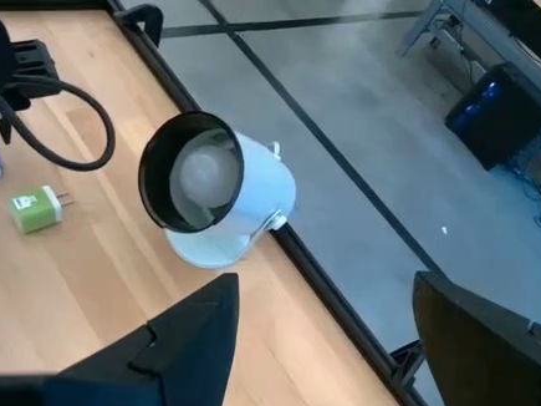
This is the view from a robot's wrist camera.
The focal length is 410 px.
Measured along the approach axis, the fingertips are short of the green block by 27.7 cm.
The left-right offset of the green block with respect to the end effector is 26.2 cm to the left.
